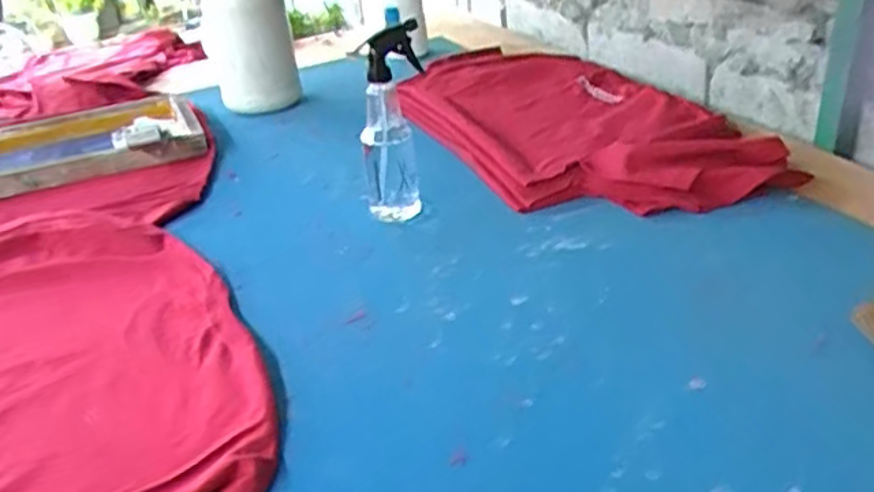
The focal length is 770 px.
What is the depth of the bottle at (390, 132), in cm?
99.0
